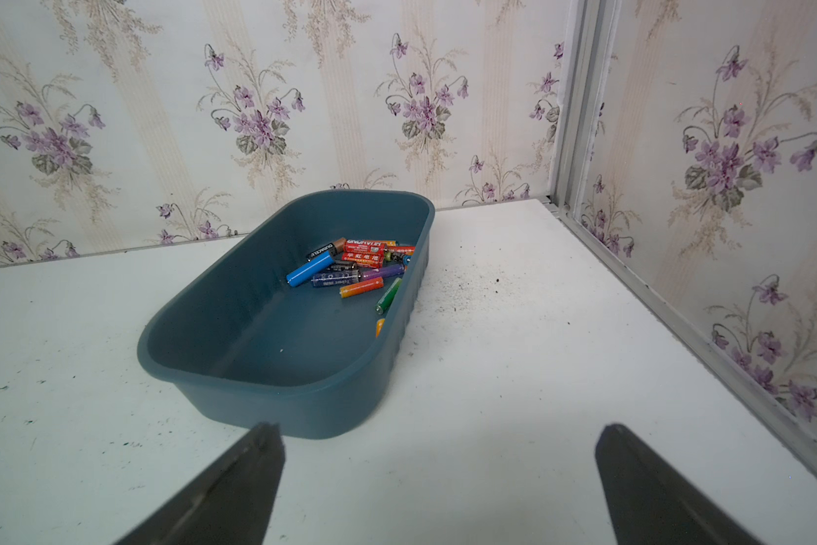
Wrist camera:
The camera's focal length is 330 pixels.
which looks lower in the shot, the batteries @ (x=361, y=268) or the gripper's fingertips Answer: the gripper's fingertips
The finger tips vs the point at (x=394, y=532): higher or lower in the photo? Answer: higher
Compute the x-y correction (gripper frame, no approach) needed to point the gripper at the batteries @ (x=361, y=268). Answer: left by 76 millimeters, then down by 86 millimeters
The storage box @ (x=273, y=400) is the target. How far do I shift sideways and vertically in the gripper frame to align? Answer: left by 86 millimeters, then down by 60 millimeters
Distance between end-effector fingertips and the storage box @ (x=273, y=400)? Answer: approximately 124 millimeters
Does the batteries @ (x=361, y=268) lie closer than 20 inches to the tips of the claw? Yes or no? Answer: yes
